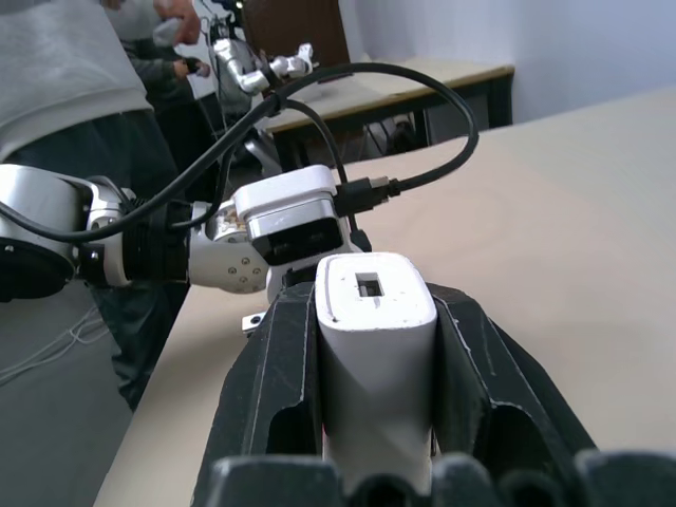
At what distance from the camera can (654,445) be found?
0.648ft

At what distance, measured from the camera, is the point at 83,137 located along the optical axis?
2.694 ft

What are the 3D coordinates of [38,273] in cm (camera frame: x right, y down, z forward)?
(-18.0, 1.3, 25.4)

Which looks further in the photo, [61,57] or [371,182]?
[61,57]

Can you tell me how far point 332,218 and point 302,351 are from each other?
0.447ft

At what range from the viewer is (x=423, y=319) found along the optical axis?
72 mm

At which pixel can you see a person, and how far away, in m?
[73, 73], 0.792 m

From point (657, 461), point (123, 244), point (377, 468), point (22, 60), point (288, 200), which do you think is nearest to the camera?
point (657, 461)

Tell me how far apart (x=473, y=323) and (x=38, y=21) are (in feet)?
3.290

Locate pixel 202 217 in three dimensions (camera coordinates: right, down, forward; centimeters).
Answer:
(-8.6, -2.4, 27.6)

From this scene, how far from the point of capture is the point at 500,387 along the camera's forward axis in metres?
0.060

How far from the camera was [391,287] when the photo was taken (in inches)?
3.19

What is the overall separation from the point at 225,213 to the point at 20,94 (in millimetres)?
738

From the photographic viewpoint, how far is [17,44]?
75.9cm

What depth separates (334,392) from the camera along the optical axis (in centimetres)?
7.6

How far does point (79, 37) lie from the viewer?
0.801 metres

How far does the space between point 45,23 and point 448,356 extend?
39.37 inches

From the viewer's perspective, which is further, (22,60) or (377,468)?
(22,60)

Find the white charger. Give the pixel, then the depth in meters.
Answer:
(375, 349), 0.071 meters
